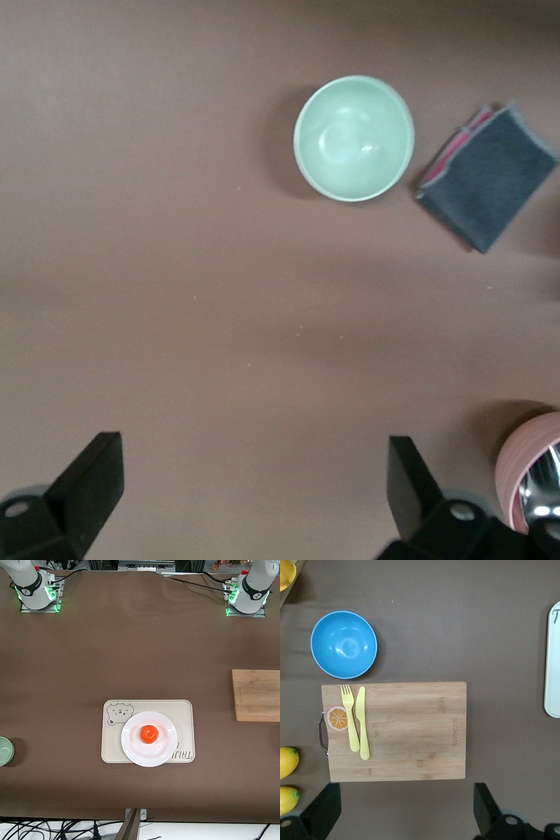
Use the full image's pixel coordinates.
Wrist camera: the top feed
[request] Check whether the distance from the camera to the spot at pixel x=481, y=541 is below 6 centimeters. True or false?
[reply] False.
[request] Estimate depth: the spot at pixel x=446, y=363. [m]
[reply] 0.581 meters.
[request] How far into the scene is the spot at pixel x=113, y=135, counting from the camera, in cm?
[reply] Maybe 47.8 centimeters.
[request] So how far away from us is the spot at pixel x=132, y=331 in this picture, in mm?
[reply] Roughly 531 millimeters from the viewpoint.
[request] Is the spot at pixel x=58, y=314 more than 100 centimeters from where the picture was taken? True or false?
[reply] False.
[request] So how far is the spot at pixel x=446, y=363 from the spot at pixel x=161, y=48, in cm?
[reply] 49.7 centimeters
